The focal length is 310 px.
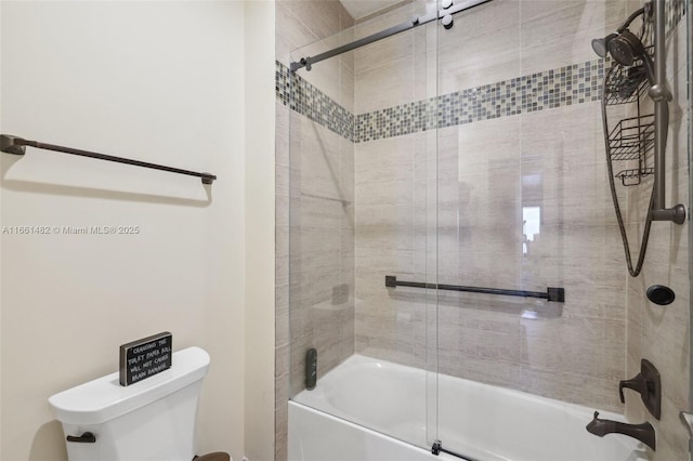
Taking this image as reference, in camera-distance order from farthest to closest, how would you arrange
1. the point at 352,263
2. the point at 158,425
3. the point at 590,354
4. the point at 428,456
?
the point at 352,263 > the point at 590,354 > the point at 428,456 > the point at 158,425

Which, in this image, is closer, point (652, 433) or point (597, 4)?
point (652, 433)

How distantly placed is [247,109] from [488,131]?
4.13ft

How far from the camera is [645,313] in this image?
1.15m

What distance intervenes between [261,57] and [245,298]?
3.80ft

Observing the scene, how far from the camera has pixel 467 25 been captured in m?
1.60

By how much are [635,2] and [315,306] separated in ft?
6.42

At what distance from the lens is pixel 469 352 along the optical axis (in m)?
1.72

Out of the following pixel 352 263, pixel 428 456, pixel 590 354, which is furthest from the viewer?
pixel 352 263

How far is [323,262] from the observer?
176 cm

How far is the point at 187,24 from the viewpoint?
4.06 feet

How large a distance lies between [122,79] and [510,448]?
7.25 feet

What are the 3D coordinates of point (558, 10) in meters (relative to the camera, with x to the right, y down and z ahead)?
(1.00, -1.04, 1.46)

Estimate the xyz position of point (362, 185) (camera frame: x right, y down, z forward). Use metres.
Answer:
(0.10, -0.28, 1.95)

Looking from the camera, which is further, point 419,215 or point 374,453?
point 419,215

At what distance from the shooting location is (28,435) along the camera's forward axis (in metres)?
0.85

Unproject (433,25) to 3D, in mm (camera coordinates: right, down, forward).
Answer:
(435, -1025, 1536)

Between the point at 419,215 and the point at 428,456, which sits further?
the point at 419,215

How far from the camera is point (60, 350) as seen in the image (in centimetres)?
90

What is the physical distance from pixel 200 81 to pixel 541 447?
222 cm

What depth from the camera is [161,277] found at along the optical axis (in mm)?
1159

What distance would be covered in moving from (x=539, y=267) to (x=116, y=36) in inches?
78.5

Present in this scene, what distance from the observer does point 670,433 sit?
0.94 meters
